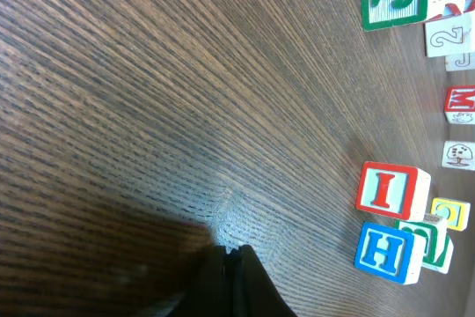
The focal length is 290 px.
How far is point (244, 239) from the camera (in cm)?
10.6
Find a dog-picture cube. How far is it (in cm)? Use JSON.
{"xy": [468, 97], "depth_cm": 26.5}
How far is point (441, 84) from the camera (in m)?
0.272
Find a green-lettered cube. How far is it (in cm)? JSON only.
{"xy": [429, 228], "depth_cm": 21.0}
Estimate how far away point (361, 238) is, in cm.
18.1
